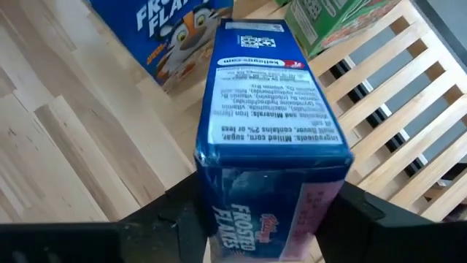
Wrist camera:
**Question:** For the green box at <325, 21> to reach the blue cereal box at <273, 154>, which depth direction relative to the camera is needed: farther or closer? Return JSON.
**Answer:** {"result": "closer"}

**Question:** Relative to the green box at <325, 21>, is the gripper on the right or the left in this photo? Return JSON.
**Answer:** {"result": "left"}

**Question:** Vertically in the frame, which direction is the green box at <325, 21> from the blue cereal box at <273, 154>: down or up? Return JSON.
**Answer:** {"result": "up"}

